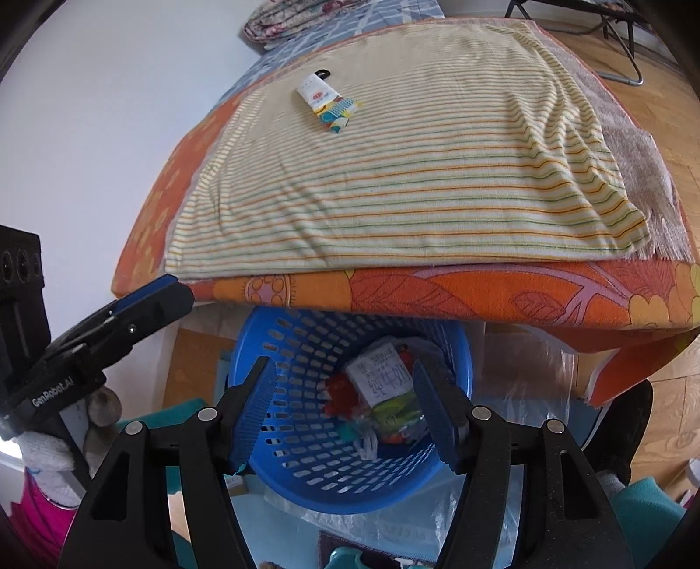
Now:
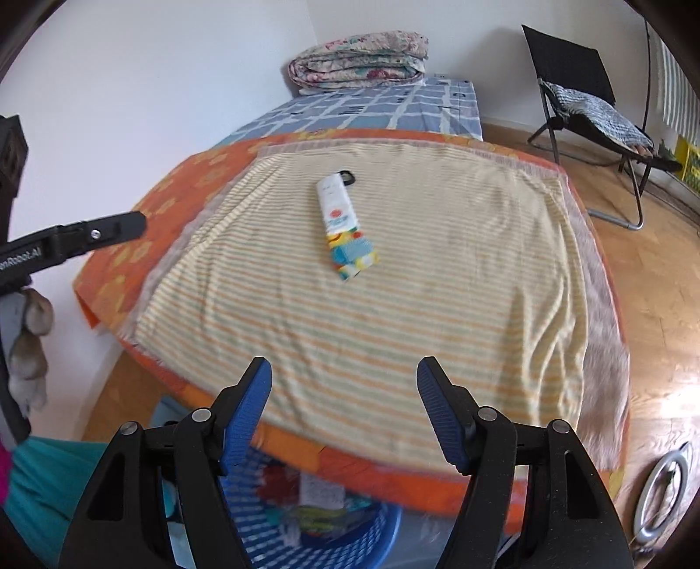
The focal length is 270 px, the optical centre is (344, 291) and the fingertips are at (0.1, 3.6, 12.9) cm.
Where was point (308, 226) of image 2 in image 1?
[297, 116]
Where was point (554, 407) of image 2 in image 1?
[590, 176]
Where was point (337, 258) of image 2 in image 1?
[326, 120]
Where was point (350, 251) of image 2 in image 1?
[336, 110]
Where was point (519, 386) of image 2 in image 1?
[541, 157]
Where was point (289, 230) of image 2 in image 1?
[281, 126]
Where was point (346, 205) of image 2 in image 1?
[325, 87]
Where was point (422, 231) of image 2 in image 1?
[399, 79]
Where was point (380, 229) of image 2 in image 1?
[360, 91]
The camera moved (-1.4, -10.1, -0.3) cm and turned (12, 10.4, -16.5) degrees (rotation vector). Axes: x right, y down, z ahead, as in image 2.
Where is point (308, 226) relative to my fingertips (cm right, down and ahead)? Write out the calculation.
In image 1: (297, 116)
Lens distortion: too large to triangulate
Depth by eye ≈ 33.8 cm
Right of the camera = (x - centre x) * depth / focal length = (308 - 344) * 33.8 / 270 = -4.5 cm
Down from the camera = (y - centre y) * depth / focal length = (226 - 291) * 33.8 / 270 = -8.1 cm
From the fingertips = (right, down, depth) - fingertips = (-4.5, -8.1, 33.8) - (0.1, 3.6, 12.9) = (-4.6, -11.7, 20.9) cm
Between the fingers? no
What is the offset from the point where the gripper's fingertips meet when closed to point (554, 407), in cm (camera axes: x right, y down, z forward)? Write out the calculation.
In image 1: (590, 176)
Lens distortion: too large to triangulate
Depth by eye ≈ 15.6 cm
Right of the camera ≈ 17.3 cm
Down from the camera ≈ 9.6 cm
From the fingertips = (right, down, depth) - fingertips = (17.3, 9.6, 15.6) - (0.1, 3.6, 12.9) = (17.2, 6.0, 2.7) cm
Between the fingers? no
